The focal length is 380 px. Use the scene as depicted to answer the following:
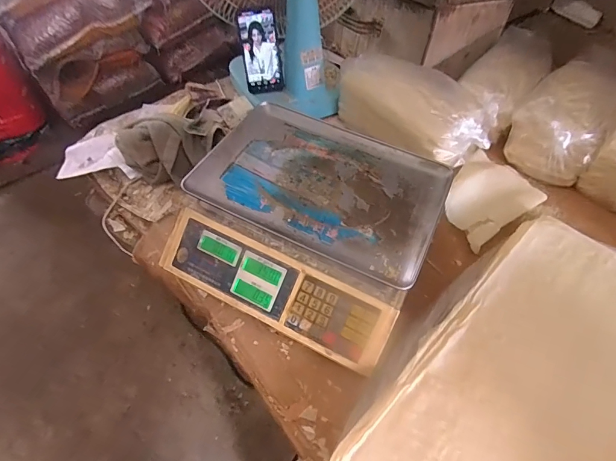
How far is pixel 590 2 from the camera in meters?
1.036

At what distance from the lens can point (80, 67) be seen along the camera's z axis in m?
1.321

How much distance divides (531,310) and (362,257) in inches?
9.60

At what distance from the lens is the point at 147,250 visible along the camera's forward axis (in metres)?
0.631

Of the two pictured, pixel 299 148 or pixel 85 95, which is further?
pixel 85 95

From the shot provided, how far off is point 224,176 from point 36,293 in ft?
2.854

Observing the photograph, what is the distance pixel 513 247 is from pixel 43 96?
151.8 cm

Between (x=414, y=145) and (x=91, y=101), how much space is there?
51.15 inches

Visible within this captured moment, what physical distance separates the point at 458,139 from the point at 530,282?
0.269 meters

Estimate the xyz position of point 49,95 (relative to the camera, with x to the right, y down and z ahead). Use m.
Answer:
(-0.900, -0.471, 1.307)

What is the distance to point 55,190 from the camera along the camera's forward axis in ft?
3.715

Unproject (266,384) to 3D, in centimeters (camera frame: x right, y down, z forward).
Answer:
(-5.4, 19.9, 48.5)

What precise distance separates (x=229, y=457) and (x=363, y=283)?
2.016ft

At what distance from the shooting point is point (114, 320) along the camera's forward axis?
1.011m

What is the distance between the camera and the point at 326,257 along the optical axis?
0.487 m

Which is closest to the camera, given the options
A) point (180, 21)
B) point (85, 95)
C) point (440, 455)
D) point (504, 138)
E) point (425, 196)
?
point (440, 455)

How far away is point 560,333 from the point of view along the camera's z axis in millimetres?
485

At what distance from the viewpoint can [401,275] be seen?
1.510 feet

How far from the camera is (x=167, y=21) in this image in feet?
4.962

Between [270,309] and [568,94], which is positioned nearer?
[270,309]

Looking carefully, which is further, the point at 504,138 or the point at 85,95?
the point at 85,95

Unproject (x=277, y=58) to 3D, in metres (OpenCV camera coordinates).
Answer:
(-0.062, -0.349, 0.759)

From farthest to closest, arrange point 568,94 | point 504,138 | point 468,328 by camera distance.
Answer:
point 504,138 → point 568,94 → point 468,328
